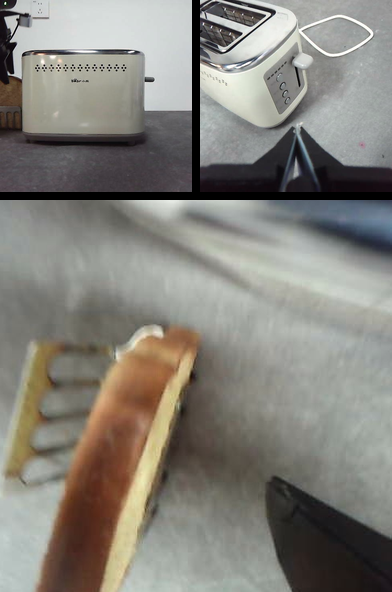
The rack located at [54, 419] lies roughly 0.16 meters from the fingertips.
